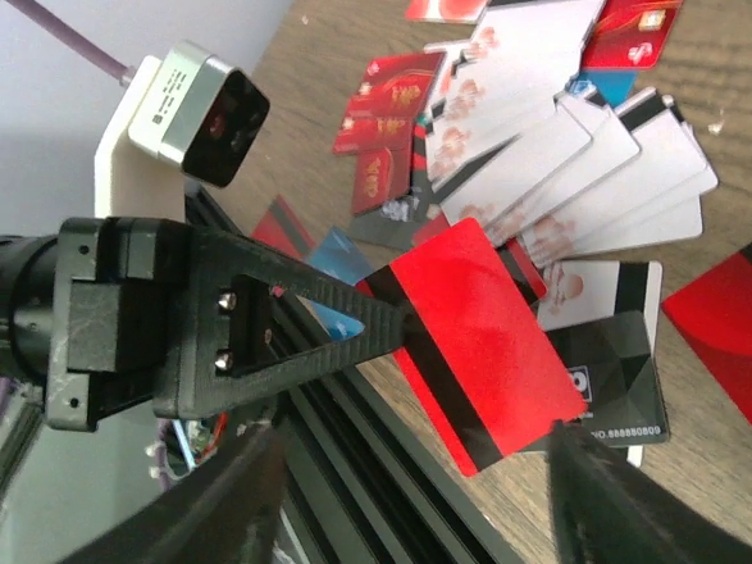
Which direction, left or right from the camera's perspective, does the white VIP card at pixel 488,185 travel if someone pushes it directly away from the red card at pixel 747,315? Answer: left
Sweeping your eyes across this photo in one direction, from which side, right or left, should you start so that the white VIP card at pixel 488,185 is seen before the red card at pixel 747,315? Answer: left
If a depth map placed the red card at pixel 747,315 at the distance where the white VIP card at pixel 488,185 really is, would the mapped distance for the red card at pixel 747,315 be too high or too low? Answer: too high
